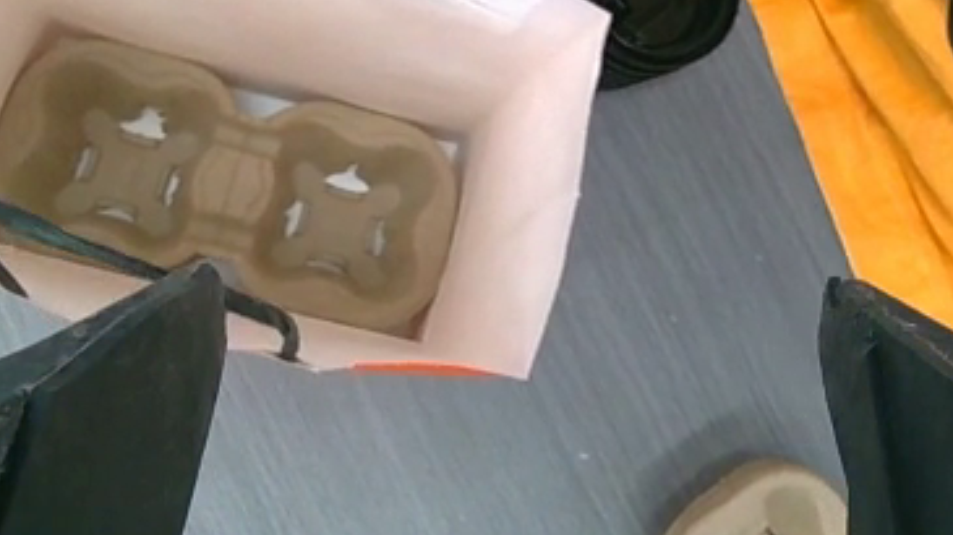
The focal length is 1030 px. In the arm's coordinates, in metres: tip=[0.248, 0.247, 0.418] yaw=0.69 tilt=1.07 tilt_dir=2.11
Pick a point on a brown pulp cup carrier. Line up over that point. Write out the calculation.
Brown pulp cup carrier: at (124, 144)
Spot straight below the gripper: (336, 330)
Offset right in the image ≈ -0.105 m
Offset up in the image ≈ 0.090 m
Image right, in the arm's axes = (cos(yaw), sin(yaw)) = (cos(0.69), sin(0.69)) = (0.771, 0.637)
Image up, in the arm's axes = (-sin(yaw), cos(yaw)) = (-0.637, 0.771)
Move = offset right · image right + offset up · image up = -0.105 · (0.771, 0.637) + 0.090 · (-0.637, 0.771) = (-0.138, 0.003) m
New position = tip + move = (0.248, 0.247) + (-0.138, 0.003) = (0.110, 0.250) m
Distance to move = √((-0.138)² + 0.003²) = 0.138 m
Lined up before moving (within 0.02 m)? 0.138 ≥ 0.02, so no
